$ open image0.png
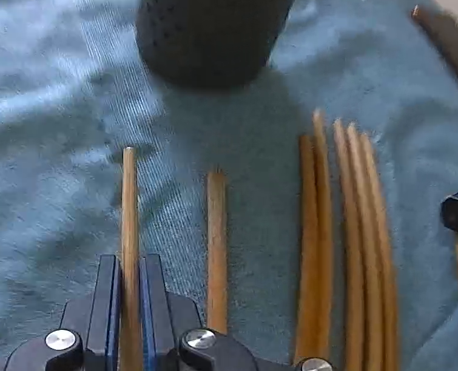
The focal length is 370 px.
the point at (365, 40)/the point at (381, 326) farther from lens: the point at (365, 40)
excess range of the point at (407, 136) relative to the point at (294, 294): 6.9 cm
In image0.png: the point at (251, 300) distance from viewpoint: 14.7 cm
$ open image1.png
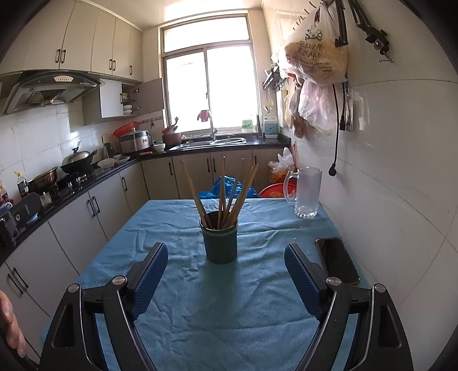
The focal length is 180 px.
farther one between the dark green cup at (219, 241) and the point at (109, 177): the point at (109, 177)
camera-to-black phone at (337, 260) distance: 33.1 cm
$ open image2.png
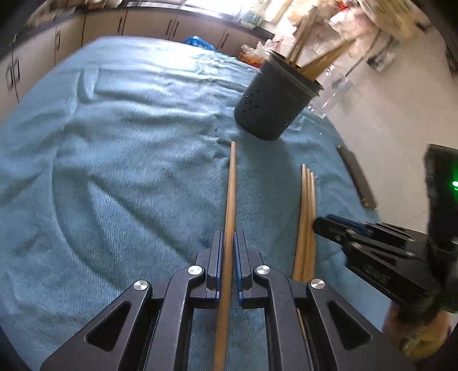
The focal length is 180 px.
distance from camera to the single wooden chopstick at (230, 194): 15.0 cm
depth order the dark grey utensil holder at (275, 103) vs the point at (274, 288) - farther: the dark grey utensil holder at (275, 103)
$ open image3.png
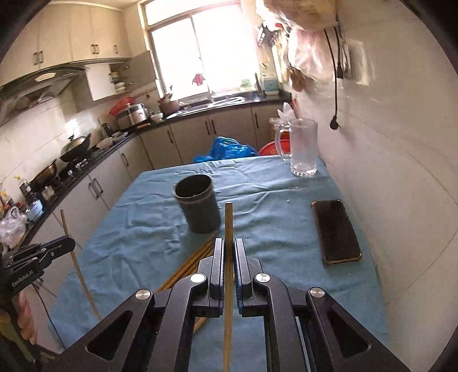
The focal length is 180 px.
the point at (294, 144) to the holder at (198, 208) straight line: 30.6 cm
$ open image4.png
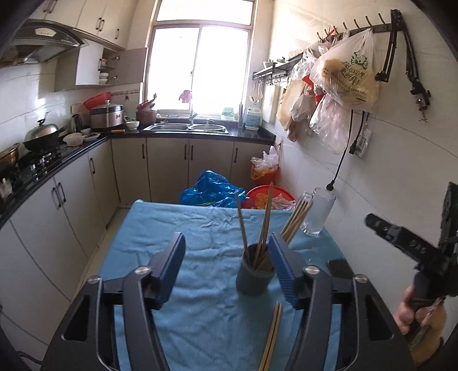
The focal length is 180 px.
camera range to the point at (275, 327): 26.8 cm
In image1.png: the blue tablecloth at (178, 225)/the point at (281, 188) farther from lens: the point at (281, 188)
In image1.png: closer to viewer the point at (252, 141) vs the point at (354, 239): the point at (354, 239)
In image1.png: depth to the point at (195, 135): 204.7 cm
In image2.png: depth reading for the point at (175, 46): 30.5 cm
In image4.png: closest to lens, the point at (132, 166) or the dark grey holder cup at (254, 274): the dark grey holder cup at (254, 274)
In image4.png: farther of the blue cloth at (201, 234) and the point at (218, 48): the point at (218, 48)
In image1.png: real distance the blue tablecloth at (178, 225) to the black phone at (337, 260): 46.6 cm
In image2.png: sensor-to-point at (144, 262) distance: 9.8 cm
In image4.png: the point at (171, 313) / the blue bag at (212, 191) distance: 70.8 cm
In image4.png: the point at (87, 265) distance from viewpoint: 89.5 cm
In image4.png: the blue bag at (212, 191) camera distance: 94.0 cm
